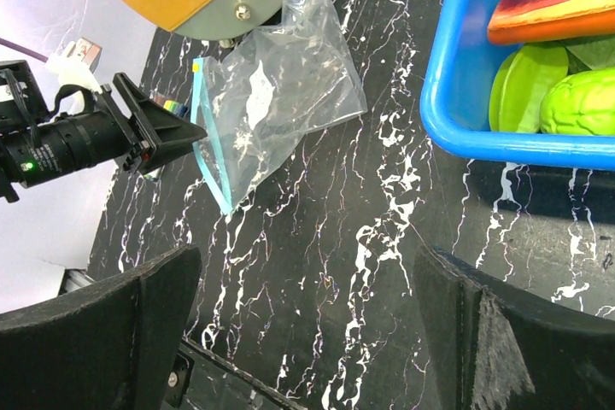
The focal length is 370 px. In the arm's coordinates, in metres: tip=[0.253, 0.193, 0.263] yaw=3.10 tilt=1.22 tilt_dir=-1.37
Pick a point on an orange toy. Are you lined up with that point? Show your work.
Orange toy: pixel (528, 20)
Going straight down, the gripper lands at: (458, 284)
Error right in the image ≈ 0.094 m
Error up in the image ≈ 0.183 m
Image right, in the arm's axes = (cos(yaw), sin(yaw)) = (cos(3.10), sin(3.10)) = (-0.999, 0.042)
Image up, in the arm's axes = (-sin(yaw), cos(yaw)) = (-0.042, -0.999)
Move = error right × image right + error up × image up = 0.094 × (-0.999, 0.042) + 0.183 × (-0.042, -0.999) = (-0.102, -0.179) m
Target = tip + move = (0.253, 0.193) + (-0.102, -0.179) = (0.151, 0.014) m
Distance to move = √((-0.102)² + (-0.179)²) = 0.206 m
Lined up (within 0.02 m)? 0.206 ≥ 0.02, so no
